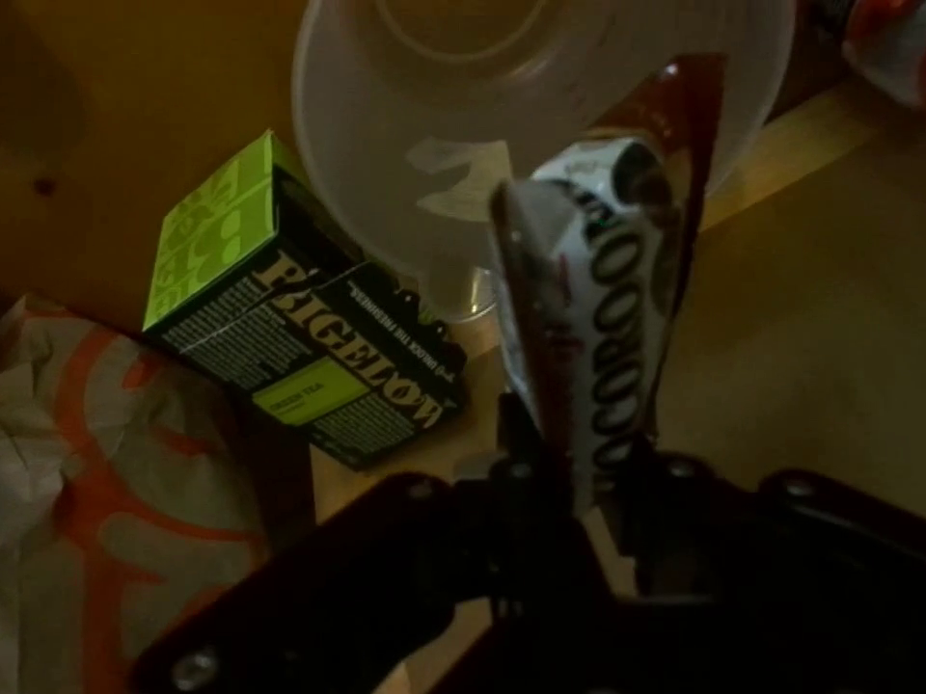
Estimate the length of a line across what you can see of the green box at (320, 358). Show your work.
Actual size: about 15.0 cm
Edges: (181, 203), (398, 446)
Size in the image = sqrt((398 - 181)^2 + (446 - 203)^2) = 326 px
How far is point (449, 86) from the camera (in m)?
0.31
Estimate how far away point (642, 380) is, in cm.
11.7
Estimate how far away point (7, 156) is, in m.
0.30
